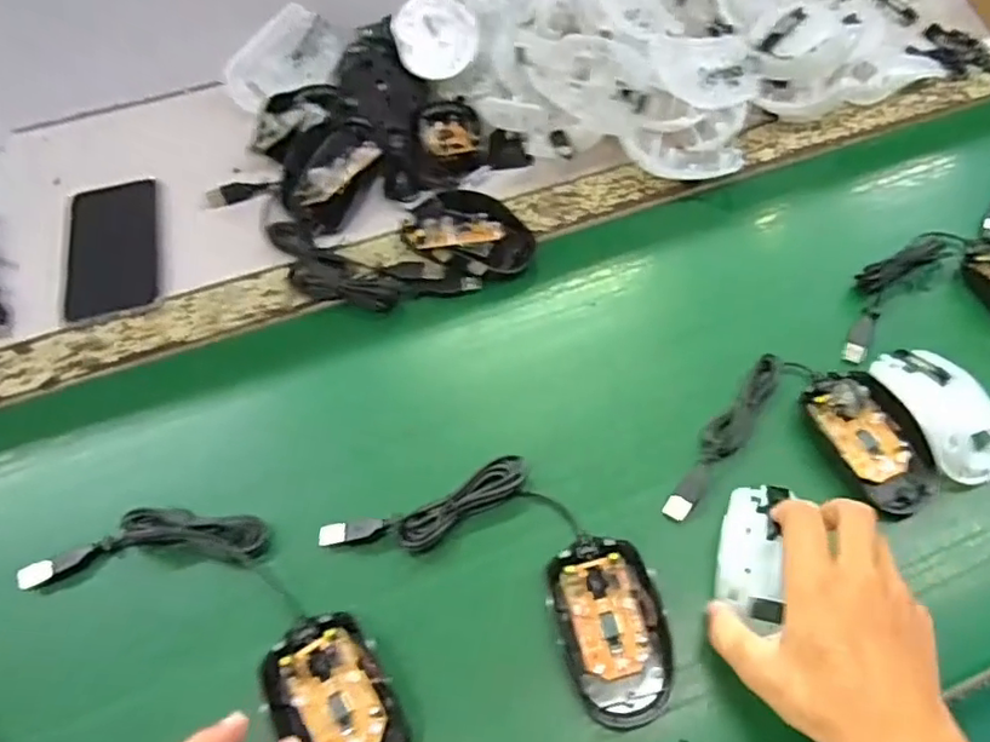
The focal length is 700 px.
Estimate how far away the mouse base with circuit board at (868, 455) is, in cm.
45.7
